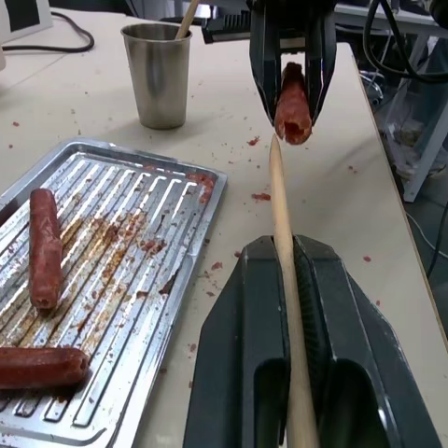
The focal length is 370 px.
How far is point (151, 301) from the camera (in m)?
0.208
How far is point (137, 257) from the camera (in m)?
0.233
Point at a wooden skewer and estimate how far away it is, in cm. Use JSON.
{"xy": [301, 429], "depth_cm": 6.4}
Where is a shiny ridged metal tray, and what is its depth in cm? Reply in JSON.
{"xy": [135, 210], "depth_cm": 26.6}
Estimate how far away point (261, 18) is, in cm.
18.4
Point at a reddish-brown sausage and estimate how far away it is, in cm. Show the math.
Pixel: (292, 121)
Edges: (277, 103), (307, 103)
Size in the image = 307 - 277 = 30 px
Actual size ≈ 1.3 cm
Distance = focal length * actual size / size in the image = 370 * 1.3 / 30 = 16.0 cm
